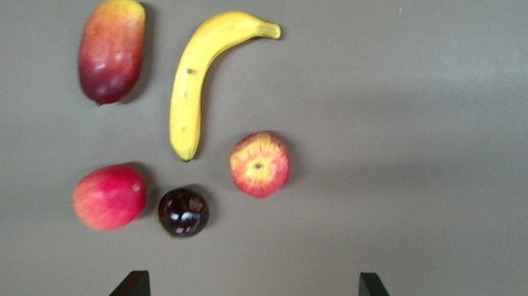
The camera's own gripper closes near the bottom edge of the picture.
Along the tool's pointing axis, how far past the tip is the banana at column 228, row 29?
243 mm
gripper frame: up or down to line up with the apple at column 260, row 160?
Up
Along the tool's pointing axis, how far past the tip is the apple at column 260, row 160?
223 mm
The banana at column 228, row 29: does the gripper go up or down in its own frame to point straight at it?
Up
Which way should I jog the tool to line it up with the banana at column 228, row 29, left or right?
Left
